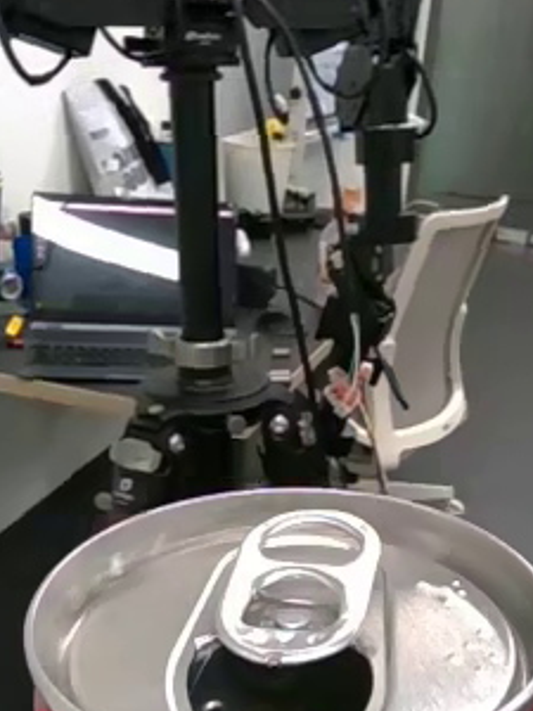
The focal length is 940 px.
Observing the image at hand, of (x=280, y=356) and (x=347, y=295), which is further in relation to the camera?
(x=280, y=356)

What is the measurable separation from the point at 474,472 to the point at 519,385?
0.911 metres

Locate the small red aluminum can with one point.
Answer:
(302, 629)

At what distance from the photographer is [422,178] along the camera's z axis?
6.788m

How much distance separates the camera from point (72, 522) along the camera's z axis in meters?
2.428

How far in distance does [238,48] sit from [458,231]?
1.424m

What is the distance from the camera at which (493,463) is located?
3011 mm

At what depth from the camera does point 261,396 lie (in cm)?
69.1

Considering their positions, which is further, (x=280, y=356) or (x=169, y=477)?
(x=280, y=356)

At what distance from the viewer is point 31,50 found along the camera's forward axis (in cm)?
211.7

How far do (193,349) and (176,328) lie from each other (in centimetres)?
99.7

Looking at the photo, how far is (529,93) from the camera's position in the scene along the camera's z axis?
6.315 m

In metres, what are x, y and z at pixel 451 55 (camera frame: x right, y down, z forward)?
(1.269, -2.036, 6.543)

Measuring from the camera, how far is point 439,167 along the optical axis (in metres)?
6.722

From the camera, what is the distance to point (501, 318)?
4.645 m

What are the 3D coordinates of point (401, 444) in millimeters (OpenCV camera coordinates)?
(306, 204, 2095)

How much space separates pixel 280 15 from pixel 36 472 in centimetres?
195.6
